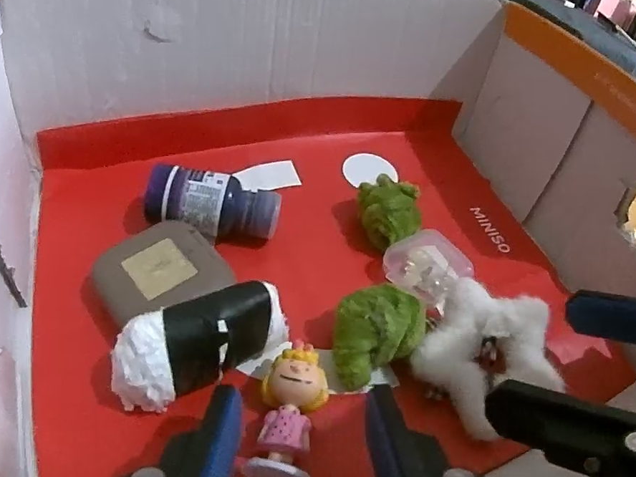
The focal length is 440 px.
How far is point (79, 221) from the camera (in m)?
0.189
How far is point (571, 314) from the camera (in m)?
0.157
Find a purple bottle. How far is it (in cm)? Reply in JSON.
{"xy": [212, 201], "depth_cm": 17.6}
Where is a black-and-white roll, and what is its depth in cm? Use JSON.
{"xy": [176, 350], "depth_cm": 12.8}
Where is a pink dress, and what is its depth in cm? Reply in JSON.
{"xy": [287, 427], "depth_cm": 13.0}
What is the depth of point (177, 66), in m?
0.192
